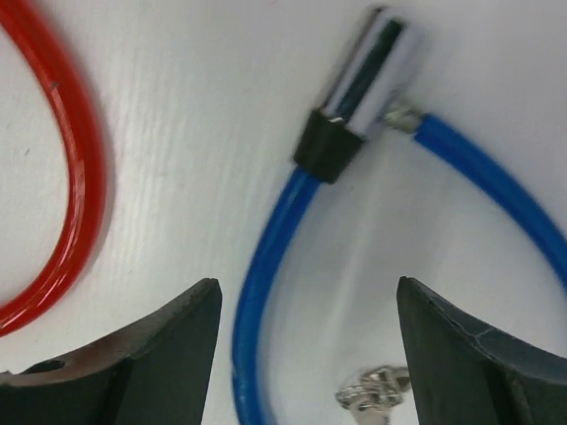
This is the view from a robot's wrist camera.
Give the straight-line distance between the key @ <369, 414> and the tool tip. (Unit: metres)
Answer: Distance is 0.094 metres.
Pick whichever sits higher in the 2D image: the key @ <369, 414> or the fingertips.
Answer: The fingertips are higher in the 2D image.
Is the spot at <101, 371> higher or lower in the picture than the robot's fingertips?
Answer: The spot at <101, 371> is lower in the picture.
